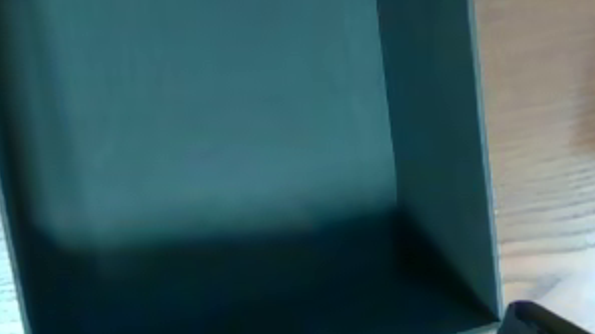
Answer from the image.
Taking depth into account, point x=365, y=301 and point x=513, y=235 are 4.4 inches apart.
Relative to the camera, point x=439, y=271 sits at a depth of 13.2 inches.
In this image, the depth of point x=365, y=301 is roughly 13.2 inches.
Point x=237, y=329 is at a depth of 12.6 inches.
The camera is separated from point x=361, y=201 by 13.9 inches.
